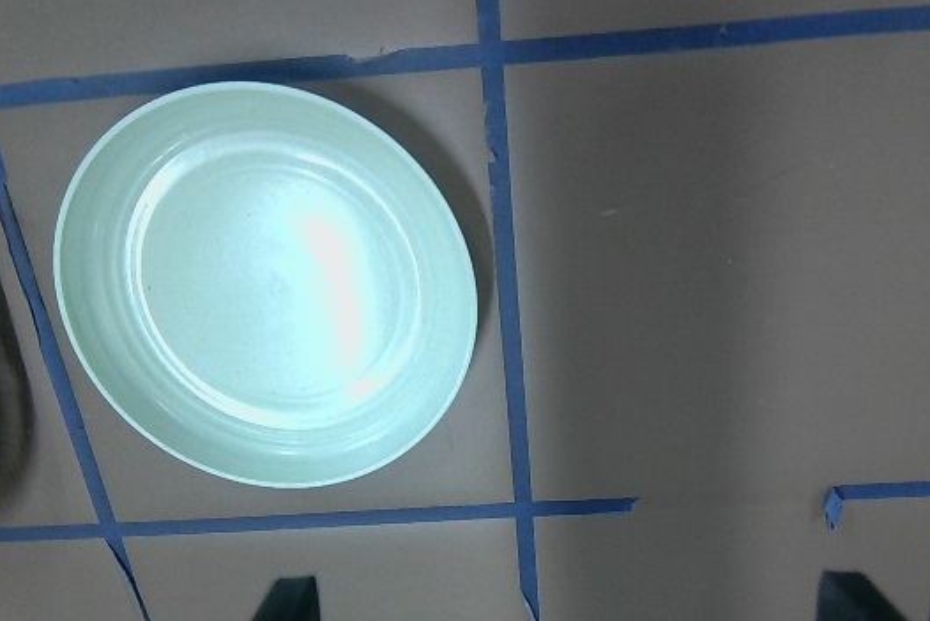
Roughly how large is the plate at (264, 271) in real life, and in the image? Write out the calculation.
Real size ~ 19.3 cm
Edge pixels: (57, 284), (474, 284)
Apparent size = 474 - 57 = 417 px
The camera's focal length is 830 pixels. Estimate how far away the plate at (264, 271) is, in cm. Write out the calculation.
Distance = focal length * real size / apparent size = 830 * 19.3 / 417 = 38.4 cm
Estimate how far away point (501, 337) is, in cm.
41.3
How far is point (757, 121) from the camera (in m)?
0.367
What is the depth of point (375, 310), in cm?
40.2
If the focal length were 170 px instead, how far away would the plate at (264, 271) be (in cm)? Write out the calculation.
Distance = focal length * real size / apparent size = 170 * 19.3 / 417 = 7.9 cm
